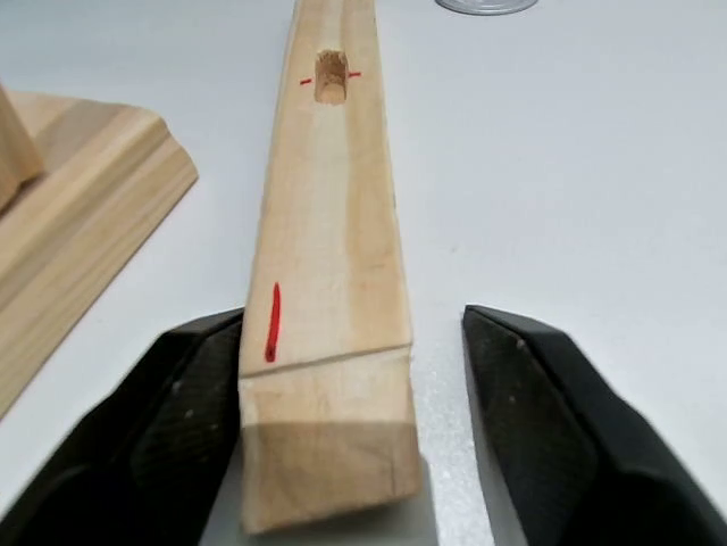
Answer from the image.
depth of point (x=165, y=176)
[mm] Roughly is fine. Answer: about 124 millimeters
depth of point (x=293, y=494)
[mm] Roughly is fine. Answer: about 64 millimeters
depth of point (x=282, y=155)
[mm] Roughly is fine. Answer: about 109 millimeters
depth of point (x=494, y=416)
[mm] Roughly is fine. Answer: about 81 millimeters
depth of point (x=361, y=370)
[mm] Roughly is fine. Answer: about 73 millimeters
